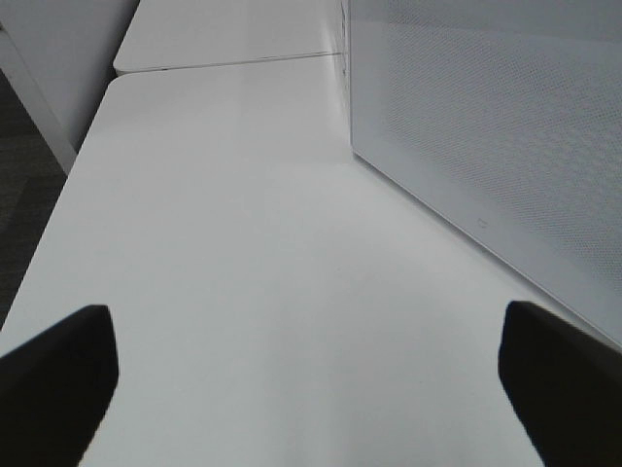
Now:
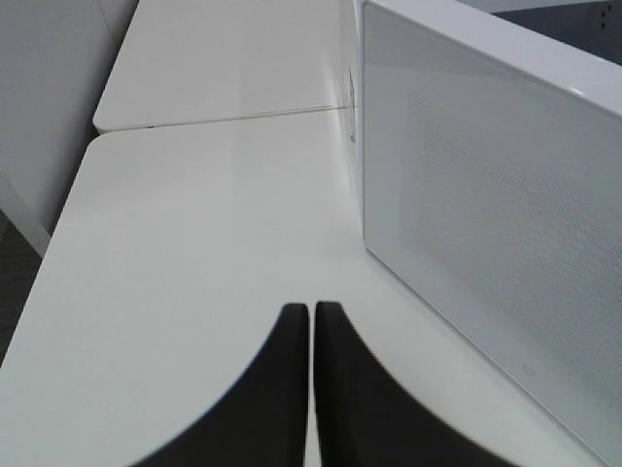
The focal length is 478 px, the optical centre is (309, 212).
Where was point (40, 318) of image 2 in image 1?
[70, 210]
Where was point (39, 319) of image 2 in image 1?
[69, 211]
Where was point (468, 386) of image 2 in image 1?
[434, 250]
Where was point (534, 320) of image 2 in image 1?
[481, 171]
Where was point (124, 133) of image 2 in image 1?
[141, 74]
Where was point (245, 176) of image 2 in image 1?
[249, 105]
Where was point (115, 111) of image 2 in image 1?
[132, 57]
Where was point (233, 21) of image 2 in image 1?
out of view
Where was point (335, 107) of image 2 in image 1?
[330, 53]
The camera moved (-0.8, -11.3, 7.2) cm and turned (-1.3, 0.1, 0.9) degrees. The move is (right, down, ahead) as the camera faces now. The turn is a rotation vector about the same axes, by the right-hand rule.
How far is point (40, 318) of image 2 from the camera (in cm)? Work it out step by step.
Same point in image 1: (70, 210)
Lens distortion: small
With the camera's turn undone = (70, 210) rotated by (1.3, -0.1, -0.9) degrees = (69, 203)
Shift in y = 203 − 318 = -115 px
Pixels from centre = 203 − 212 = -9 px
Depth = (focal length × move down − pixels from centre × move ahead) ÷ shift = (478 × (-11.3) − (-9) × 7.2) ÷ (-115) = (-5401.4 − (-64.8)) ÷ (-115) = -5336.6 ÷ (-115) = 46.4 cm
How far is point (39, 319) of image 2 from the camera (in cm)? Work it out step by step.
Same point in image 1: (69, 211)
Lens distortion: small
With the camera's turn undone = (69, 211) rotated by (1.3, -0.1, -0.9) degrees = (68, 204)
Shift in y = 204 − 319 = -115 px
Pixels from centre = 204 − 212 = -8 px
Depth = (focal length × move down − pixels from centre × move ahead) ÷ shift = (478 × (-11.3) − (-8) × 7.2) ÷ (-115) = (-5401.4 − (-57.6)) ÷ (-115) = -5343.8 ÷ (-115) = 46.5 cm
